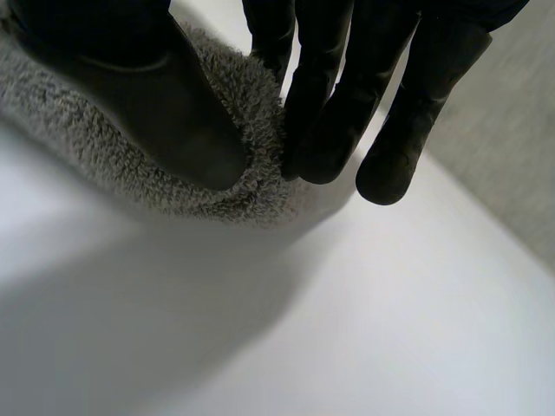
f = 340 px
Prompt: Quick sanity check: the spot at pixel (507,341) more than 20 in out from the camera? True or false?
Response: false

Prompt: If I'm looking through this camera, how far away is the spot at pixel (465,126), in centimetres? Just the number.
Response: 55.9

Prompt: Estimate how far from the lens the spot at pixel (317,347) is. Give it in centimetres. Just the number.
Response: 16.3

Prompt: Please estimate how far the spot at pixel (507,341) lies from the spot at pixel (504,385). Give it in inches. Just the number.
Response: 2.3

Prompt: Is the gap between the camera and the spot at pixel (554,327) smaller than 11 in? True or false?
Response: false

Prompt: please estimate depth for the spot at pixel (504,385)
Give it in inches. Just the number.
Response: 8.9

